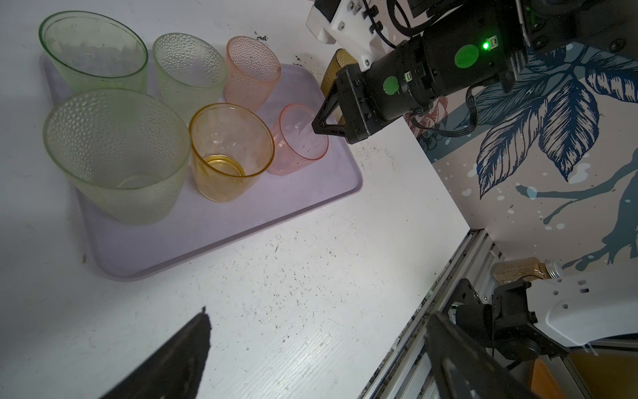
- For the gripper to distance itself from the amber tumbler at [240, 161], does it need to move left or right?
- right
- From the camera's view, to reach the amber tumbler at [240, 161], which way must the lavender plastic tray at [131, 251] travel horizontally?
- right
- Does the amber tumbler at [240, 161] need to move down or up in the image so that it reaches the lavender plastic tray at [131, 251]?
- down
